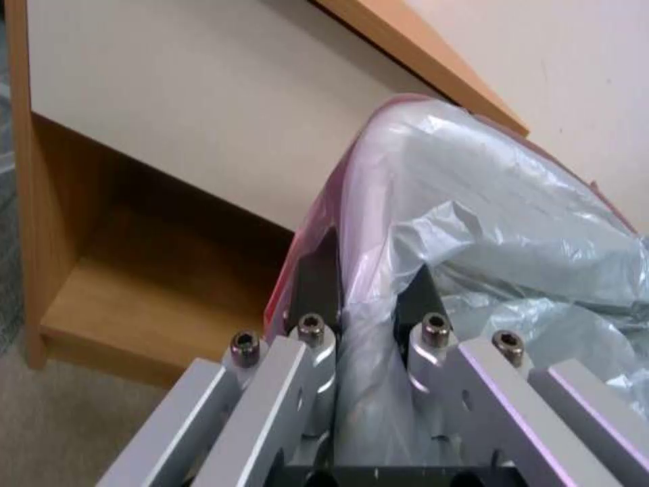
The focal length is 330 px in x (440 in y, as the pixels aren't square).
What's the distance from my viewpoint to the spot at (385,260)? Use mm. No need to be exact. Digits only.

112

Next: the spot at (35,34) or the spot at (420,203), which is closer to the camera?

spot at (420,203)

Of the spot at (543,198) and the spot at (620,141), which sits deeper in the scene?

spot at (620,141)

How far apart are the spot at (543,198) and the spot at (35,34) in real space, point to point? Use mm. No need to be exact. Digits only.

328

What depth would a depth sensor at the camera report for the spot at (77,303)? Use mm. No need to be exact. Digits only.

415

